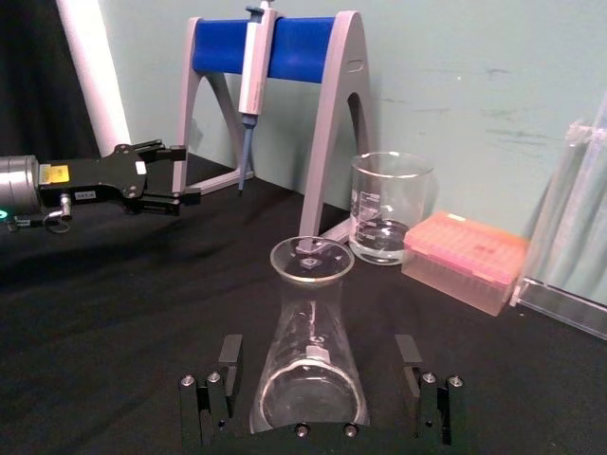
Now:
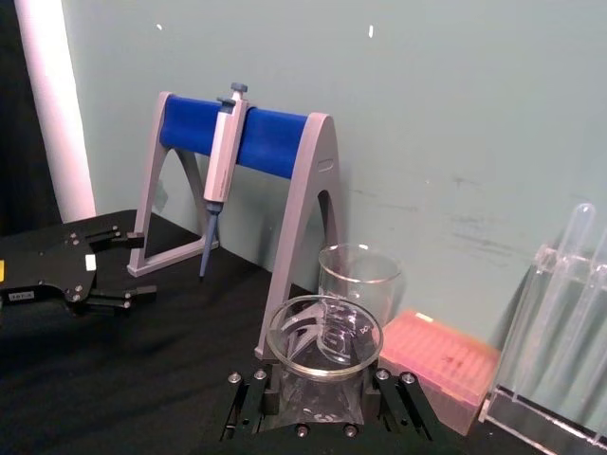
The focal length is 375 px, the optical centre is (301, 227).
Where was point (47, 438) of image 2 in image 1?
[119, 317]
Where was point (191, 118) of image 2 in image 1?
[220, 39]
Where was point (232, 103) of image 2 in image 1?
[261, 12]
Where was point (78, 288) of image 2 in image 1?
[132, 188]
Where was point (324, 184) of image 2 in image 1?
[354, 86]
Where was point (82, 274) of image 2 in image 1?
[135, 177]
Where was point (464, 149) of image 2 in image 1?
[497, 36]
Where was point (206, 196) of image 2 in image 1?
[240, 109]
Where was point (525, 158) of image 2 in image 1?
[563, 35]
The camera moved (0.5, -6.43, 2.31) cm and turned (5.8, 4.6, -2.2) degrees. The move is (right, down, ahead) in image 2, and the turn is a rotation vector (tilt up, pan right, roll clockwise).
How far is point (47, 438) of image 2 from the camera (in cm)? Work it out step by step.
Match in image 1: (119, 317)
Lens distortion: small
Corrected for the turn = (119, 317) rotated by (-5.8, -4.6, 2.2) degrees = (69, 355)
Parallax in y = 355 - 438 = -83 px
Pixels from centre = 355 - 227 = 128 px
Depth = (focal length · move down - pixels from centre · move ahead) / parallax = (375 · (-6.43) - 128 · 2.31) / (-83) = (-2411.25 - 295.68) / (-83) = -2706.93 / (-83) = 32.6 cm
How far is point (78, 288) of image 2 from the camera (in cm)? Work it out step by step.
Match in image 1: (132, 188)
Lens distortion: small
Corrected for the turn = (132, 188) rotated by (-5.8, -4.6, 2.2) degrees = (97, 218)
Parallax in y = 218 - 288 = -70 px
Pixels from centre = 218 - 227 = -9 px
Depth = (focal length · move down - pixels from centre · move ahead) / parallax = (375 · (-6.43) - (-9) · 2.31) / (-70) = (-2411.25 - (-20.79)) / (-70) = -2390.46 / (-70) = 34.1 cm
